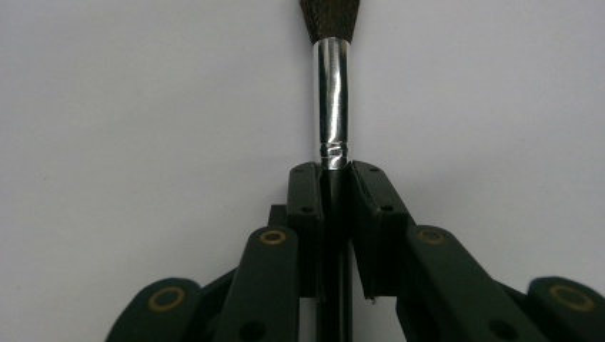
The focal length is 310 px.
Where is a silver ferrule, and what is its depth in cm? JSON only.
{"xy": [330, 49], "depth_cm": 9.3}
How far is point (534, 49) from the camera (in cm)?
11.9
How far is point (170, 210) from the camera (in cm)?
11.0
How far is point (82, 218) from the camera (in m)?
0.110
